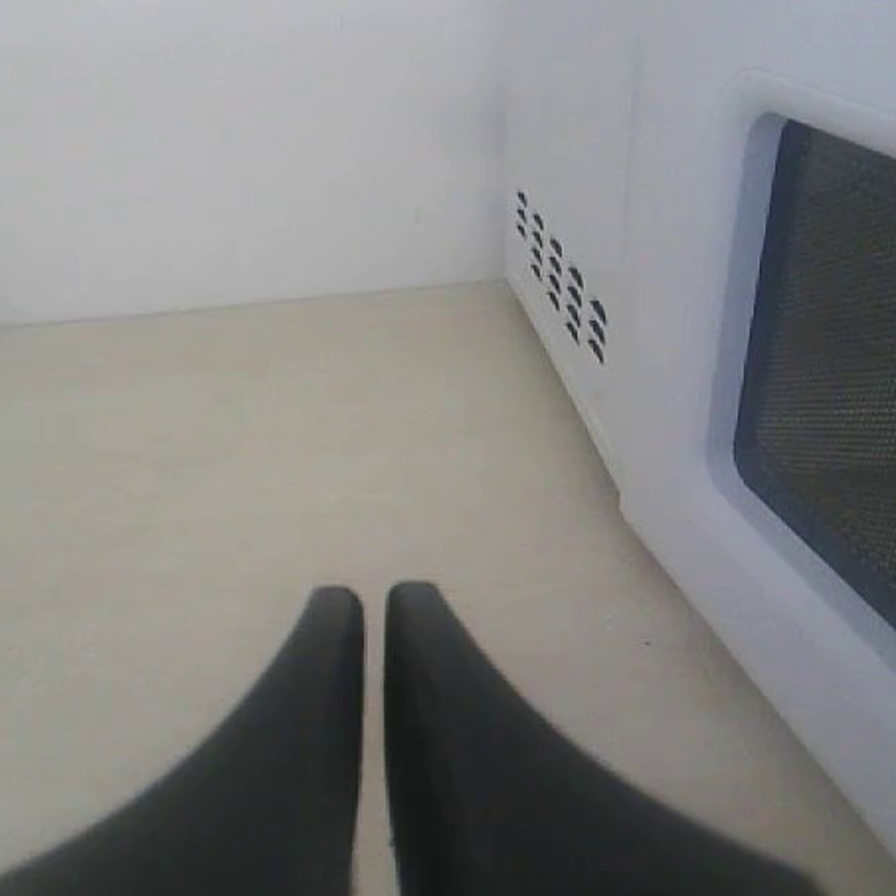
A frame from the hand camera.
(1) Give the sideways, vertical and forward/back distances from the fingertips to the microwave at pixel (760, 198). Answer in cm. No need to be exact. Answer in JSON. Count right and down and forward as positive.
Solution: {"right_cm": 12, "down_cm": -3, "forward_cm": 21}
